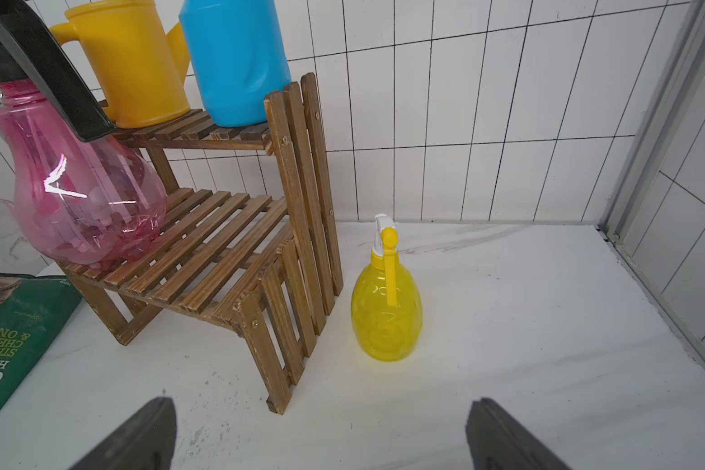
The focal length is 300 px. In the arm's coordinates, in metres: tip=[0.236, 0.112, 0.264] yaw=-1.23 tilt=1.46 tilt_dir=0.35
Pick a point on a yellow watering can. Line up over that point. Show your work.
Yellow watering can: at (140, 60)
Going straight down, the gripper lands: below the image
Error right in the image ~ -0.203 m
Error up in the image ~ 0.349 m
Image right, in the arm's axes = (cos(yaw), sin(yaw)) = (cos(-1.23), sin(-1.23)) = (0.334, -0.942)
Image up, in the arm's axes = (-sin(yaw), cos(yaw)) = (0.942, 0.334)
Move = error right * image right + error up * image up = -0.203 * (0.334, -0.942) + 0.349 * (0.942, 0.334) = (0.261, 0.308) m
New position = tip + move = (0.236, 0.112) + (0.261, 0.308) = (0.497, 0.420) m
Distance to move = sqrt(0.261**2 + 0.308**2) = 0.404 m
Lined up before moving (within 0.02 m)? 0.404 >= 0.02, so no
